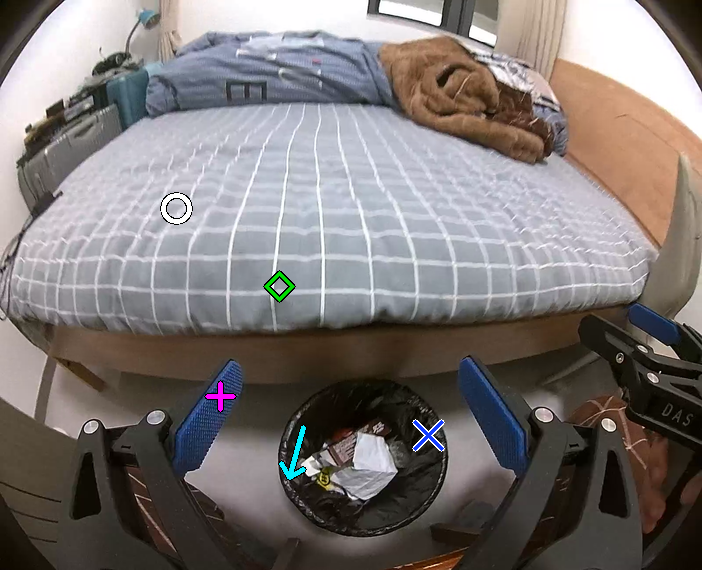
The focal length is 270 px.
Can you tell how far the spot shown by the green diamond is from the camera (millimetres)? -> Roughly 254 mm
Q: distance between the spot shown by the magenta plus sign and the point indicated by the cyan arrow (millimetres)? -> Roughly 350 mm
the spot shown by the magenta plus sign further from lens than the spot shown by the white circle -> No
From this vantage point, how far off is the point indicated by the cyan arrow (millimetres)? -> Roughly 333 mm
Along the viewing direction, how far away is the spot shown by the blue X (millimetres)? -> Roughly 411 mm
